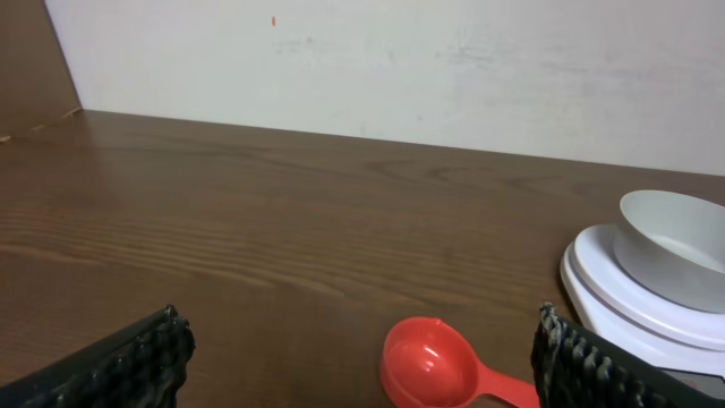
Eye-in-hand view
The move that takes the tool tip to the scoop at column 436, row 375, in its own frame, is 49 mm right, 142 mm down and 102 mm forward.
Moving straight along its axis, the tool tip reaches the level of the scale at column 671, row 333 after 125 mm.
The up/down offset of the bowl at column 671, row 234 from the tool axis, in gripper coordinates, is 95 mm down.
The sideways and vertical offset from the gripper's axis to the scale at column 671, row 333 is 221 mm right and 127 mm down.
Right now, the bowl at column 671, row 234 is 359 mm from the gripper tips.
